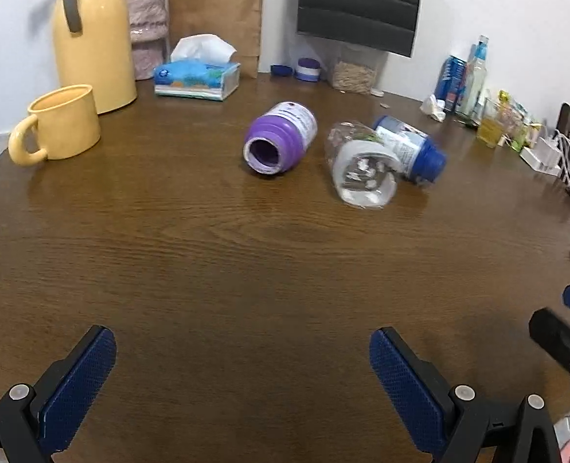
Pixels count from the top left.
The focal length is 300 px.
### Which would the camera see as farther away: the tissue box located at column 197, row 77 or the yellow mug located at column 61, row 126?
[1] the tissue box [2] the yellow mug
[1] the tissue box

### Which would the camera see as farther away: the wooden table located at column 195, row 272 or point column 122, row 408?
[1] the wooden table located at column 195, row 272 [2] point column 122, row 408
[1] the wooden table located at column 195, row 272

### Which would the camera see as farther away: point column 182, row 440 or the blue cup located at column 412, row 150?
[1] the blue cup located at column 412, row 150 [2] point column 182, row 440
[1] the blue cup located at column 412, row 150

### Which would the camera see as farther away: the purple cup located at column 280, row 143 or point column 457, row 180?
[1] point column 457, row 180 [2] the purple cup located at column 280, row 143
[1] point column 457, row 180

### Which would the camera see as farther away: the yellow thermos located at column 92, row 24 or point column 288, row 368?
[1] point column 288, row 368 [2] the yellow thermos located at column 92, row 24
[2] the yellow thermos located at column 92, row 24

